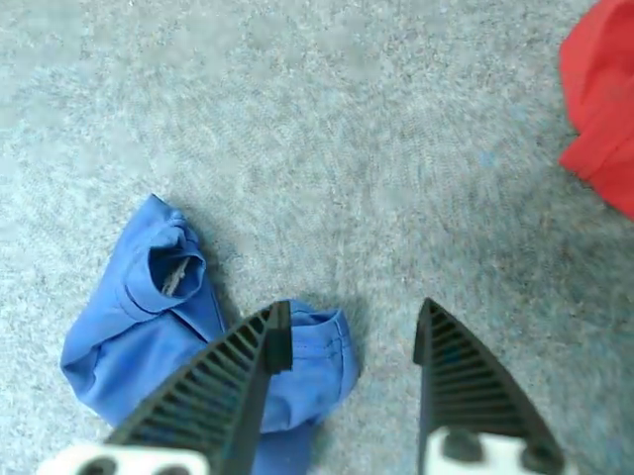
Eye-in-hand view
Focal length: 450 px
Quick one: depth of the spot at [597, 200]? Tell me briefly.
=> Depth: 0.232 m.
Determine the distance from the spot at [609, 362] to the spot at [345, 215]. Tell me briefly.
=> approx 0.155 m
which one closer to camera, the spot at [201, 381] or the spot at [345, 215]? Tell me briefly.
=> It's the spot at [201, 381].
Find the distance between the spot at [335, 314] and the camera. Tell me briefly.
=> Depth: 0.229 m.
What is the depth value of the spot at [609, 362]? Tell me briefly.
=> 0.215 m or so.
